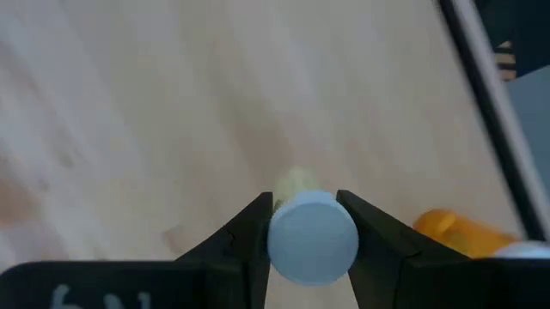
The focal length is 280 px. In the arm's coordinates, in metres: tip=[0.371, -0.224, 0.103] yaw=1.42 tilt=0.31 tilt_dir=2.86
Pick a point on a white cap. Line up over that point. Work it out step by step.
White cap: at (314, 239)
Spot straight below the gripper: (305, 203)
Gap right in the picture ≈ -0.002 m
Gap up in the picture ≈ -0.003 m
Picture right, in the arm's axes = (cos(yaw), sin(yaw)) = (cos(1.42), sin(1.42)) = (0.150, 0.989)
Picture up, in the arm's axes = (-sin(yaw), cos(yaw)) = (-0.989, 0.150)
Move = gap right × picture right + gap up × picture up = -0.002 × (0.150, 0.989) + (-0.003) × (-0.989, 0.150) = (0.003, -0.002) m
Target = tip + move = (0.371, -0.224) + (0.003, -0.002) = (0.374, -0.226) m
Distance to move = √(0.003² + (-0.002)²) = 0.004 m
Lined up to begin with (within 0.02 m)? 0.004 < 0.02, so yes
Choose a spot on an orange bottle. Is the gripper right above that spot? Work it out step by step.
Orange bottle: at (455, 232)
Spot straight below the gripper: (305, 203)
Gap right in the picture ≈ 0.101 m
Gap up in the picture ≈ -0.031 m
Picture right, in the arm's axes = (cos(yaw), sin(yaw)) = (cos(1.42), sin(1.42)) = (0.150, 0.989)
Picture up, in the arm's axes = (-sin(yaw), cos(yaw)) = (-0.989, 0.150)
Move = gap right × picture right + gap up × picture up = 0.101 × (0.150, 0.989) + (-0.031) × (-0.989, 0.150) = (0.046, 0.095) m
Target = tip + move = (0.371, -0.224) + (0.046, 0.095) = (0.417, -0.129) m
Distance to move = √(0.046² + 0.095²) = 0.106 m
Lined up (within 0.02 m)? 0.106 ≥ 0.02, so no
